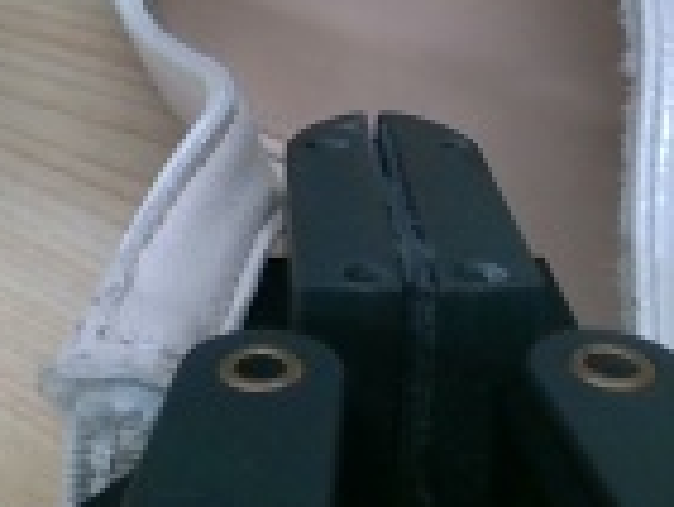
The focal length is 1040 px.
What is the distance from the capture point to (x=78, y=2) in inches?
7.32

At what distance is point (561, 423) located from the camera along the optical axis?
0.231ft

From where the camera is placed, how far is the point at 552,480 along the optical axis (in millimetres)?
72

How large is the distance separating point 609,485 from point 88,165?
0.129 meters

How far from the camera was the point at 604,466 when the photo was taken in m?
0.066

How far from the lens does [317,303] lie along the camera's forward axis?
0.267 ft

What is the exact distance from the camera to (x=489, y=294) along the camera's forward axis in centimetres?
8.2

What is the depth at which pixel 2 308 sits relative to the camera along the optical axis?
17.0 cm

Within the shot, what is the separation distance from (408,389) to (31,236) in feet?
0.351

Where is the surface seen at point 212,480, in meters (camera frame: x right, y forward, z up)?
(-0.008, 0.064, -0.014)

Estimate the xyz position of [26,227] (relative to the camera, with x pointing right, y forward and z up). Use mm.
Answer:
(-53, 174, 5)

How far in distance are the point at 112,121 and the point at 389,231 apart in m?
0.100

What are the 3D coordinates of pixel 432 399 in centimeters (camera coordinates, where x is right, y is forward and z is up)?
(0.7, 8.3, -1.1)

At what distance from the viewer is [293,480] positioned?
2.53 inches

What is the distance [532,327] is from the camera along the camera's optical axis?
0.082 m
